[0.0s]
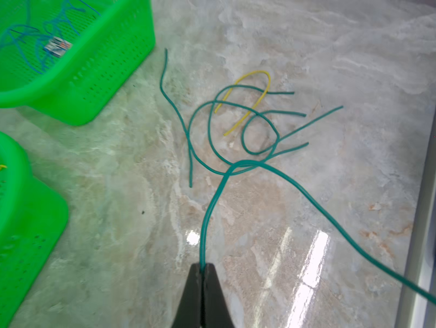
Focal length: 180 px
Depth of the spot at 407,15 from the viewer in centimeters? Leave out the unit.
30.7
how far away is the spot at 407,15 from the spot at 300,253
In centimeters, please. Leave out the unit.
37.6
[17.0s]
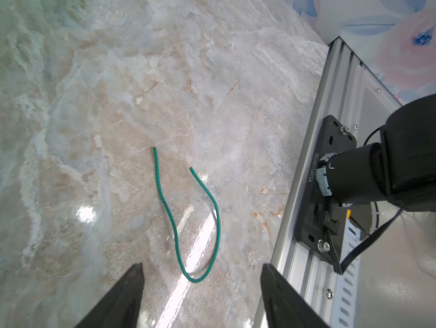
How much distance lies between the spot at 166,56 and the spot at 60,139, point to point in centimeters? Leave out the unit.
13.1
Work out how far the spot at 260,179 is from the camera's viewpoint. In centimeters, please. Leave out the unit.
22.1
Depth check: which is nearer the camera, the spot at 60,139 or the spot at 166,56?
spot at 60,139
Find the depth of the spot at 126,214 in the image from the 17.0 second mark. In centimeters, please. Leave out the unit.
14.6
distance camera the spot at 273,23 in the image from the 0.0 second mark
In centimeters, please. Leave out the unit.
31.6
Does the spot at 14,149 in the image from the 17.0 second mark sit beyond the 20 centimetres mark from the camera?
No.
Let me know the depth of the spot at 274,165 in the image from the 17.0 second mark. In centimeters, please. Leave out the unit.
23.6
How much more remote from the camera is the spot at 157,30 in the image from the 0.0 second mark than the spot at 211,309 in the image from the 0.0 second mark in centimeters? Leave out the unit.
26.0
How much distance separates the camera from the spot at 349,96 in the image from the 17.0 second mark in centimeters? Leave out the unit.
35.3
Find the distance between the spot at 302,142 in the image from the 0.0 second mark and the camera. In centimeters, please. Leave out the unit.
23.7
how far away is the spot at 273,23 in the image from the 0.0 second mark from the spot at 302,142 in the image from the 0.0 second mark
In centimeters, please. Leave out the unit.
21.0
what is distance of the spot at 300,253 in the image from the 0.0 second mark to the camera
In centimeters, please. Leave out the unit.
19.3
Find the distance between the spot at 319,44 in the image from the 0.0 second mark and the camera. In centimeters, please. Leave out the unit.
29.5
